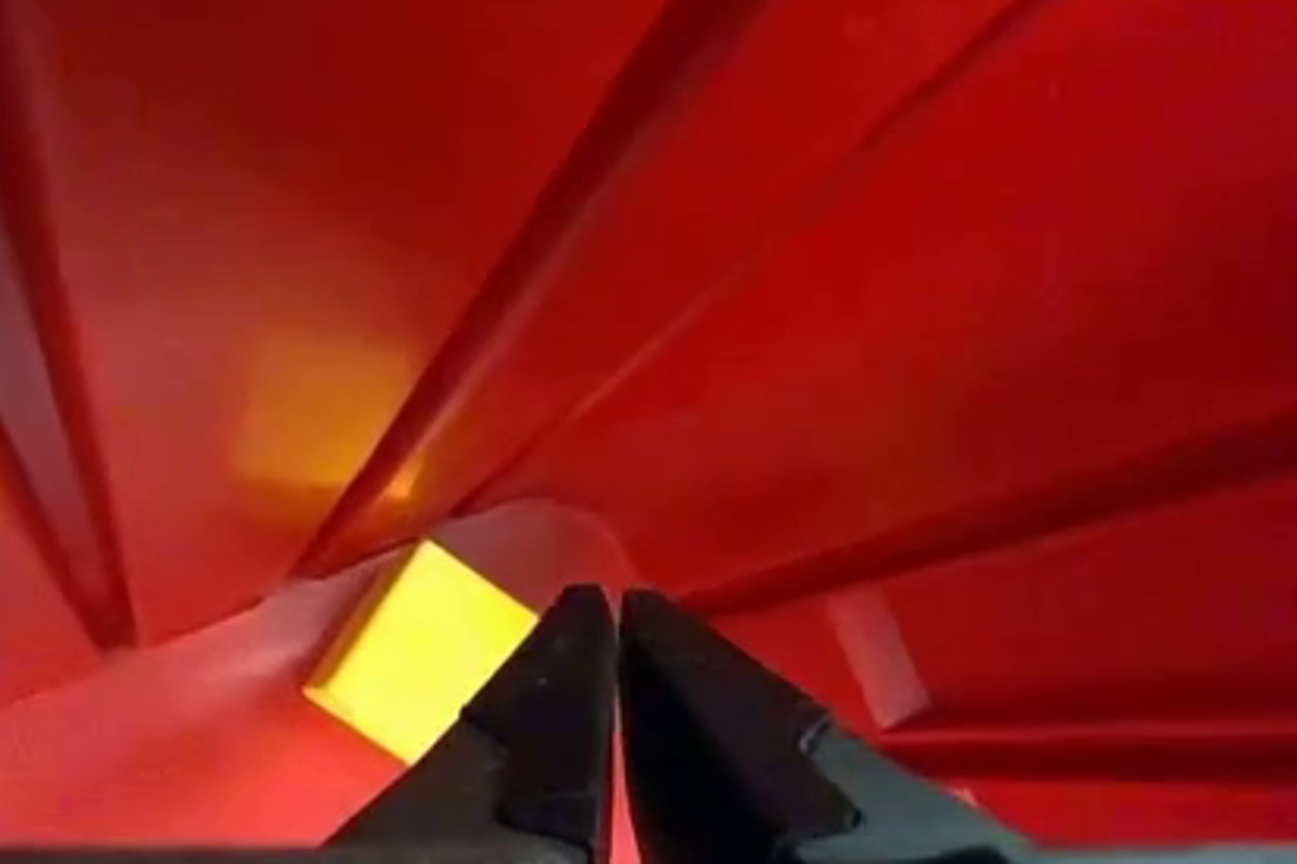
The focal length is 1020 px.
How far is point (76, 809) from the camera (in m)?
0.167
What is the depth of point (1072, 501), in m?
0.121
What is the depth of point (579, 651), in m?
0.087
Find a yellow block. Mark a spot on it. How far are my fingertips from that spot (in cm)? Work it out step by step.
Where the fingertips would meet: pixel (615, 630), depth ≈ 11.0 cm
Yellow block: pixel (431, 633), depth ≈ 16.5 cm
Ahead = object depth - fingertip depth = 16.5 - 11.0 = 5.5 cm
Right of the fingertips ≈ -2.5 cm
Down from the fingertips ≈ 1.0 cm
Distance = sqrt(ahead^2 + right^2 + down^2) = sqrt(5.5^2 + (-2.5)^2 + 1.0^2) = 6.1 cm
